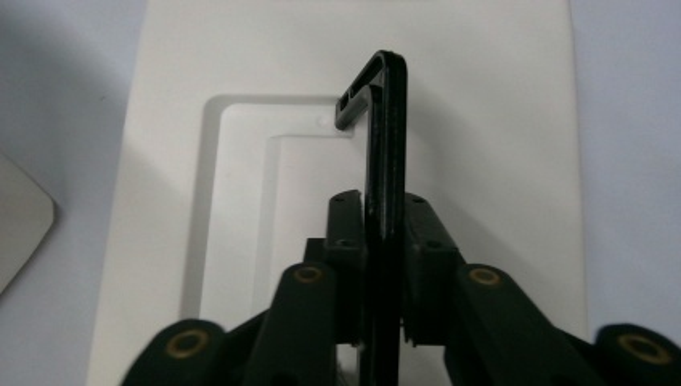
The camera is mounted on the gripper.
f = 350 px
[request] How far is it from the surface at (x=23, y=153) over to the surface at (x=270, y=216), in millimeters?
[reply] ~136 mm
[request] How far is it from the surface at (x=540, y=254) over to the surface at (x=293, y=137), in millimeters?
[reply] ~104 mm
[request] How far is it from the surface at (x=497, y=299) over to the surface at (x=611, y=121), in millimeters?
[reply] ~137 mm
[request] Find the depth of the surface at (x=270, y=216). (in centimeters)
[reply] ~13.5 cm
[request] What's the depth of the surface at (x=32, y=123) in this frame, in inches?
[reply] ~6.7 in
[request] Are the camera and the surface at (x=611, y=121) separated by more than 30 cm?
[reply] No
